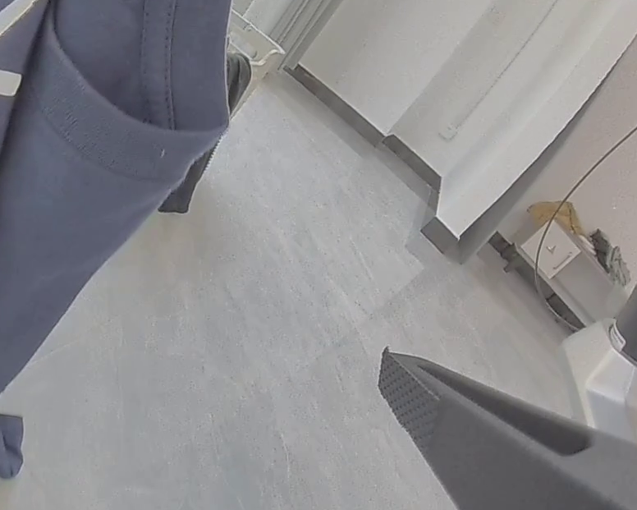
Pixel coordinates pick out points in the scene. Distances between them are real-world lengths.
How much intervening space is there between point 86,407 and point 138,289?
0.222m

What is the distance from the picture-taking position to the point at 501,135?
6.728ft

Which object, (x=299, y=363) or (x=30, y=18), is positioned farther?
(x=299, y=363)

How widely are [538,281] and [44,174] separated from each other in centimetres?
283.5

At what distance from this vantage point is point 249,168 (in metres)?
1.218

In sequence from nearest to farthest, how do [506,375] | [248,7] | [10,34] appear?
1. [10,34]
2. [506,375]
3. [248,7]

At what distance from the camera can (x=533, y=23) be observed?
213.1 cm

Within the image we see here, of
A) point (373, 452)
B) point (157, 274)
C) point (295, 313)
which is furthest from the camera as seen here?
point (295, 313)

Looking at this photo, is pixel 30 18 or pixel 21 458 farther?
pixel 21 458

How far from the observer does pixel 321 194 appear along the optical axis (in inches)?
57.31

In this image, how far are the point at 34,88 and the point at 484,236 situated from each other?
78.53 inches

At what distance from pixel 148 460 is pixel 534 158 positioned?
5.640 feet

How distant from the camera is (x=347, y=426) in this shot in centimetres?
78.5

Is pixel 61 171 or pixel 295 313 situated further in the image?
pixel 295 313

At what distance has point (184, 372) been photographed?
23.95 inches

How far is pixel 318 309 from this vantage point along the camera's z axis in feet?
3.189

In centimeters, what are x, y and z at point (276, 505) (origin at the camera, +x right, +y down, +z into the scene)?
(-3.8, 34.9, 57.7)

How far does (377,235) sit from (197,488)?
3.730 feet

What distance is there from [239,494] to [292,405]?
0.197 metres

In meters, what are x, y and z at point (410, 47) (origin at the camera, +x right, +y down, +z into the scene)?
(0.572, -1.127, 2.288)

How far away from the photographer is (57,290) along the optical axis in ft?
0.529

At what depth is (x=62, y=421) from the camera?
431mm

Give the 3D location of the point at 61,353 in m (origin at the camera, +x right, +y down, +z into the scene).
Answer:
(-0.311, 0.140, 0.477)
